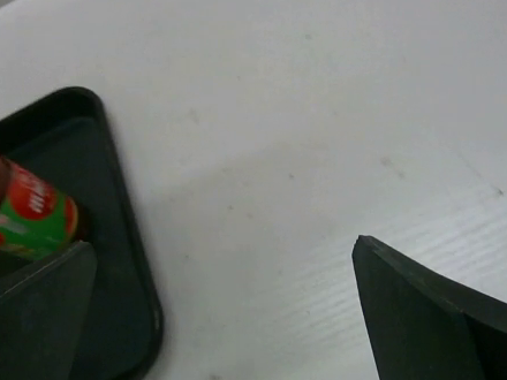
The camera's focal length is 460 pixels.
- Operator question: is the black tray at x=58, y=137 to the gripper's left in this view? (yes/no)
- Yes.
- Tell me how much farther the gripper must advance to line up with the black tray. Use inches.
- 7.7 inches.
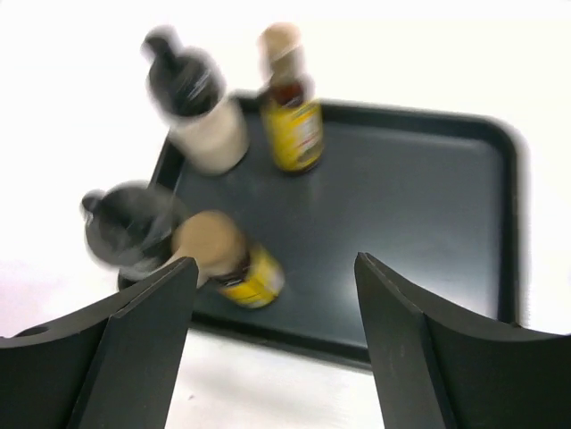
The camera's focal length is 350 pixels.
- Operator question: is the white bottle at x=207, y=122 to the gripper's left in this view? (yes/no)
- Yes.
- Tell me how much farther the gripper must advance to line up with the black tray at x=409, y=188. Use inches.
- 6.2 inches.
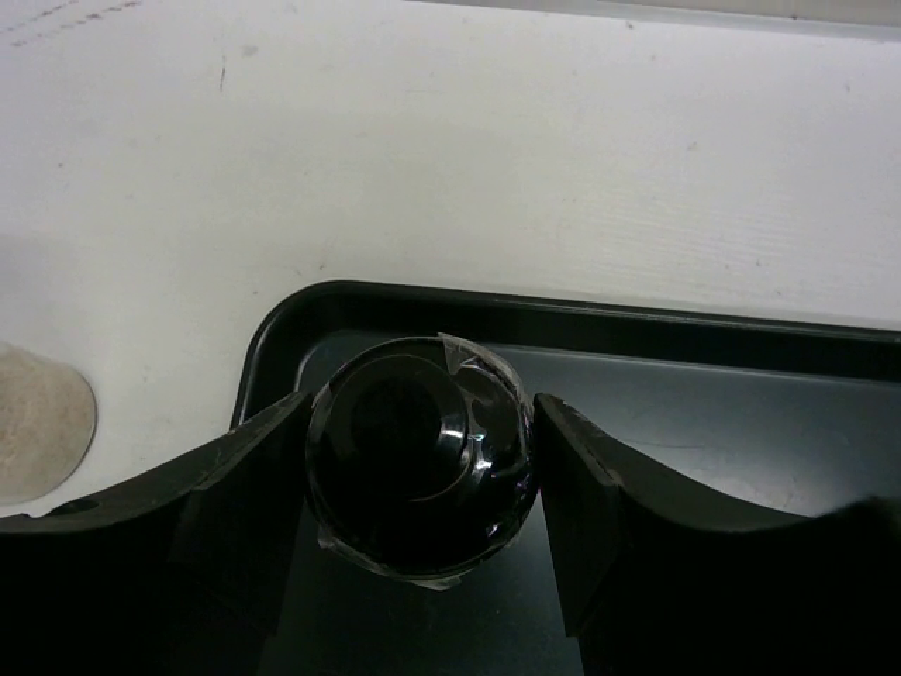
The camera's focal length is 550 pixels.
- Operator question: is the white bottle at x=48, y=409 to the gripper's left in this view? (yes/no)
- Yes.
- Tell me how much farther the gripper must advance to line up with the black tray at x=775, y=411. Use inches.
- 1.8 inches.
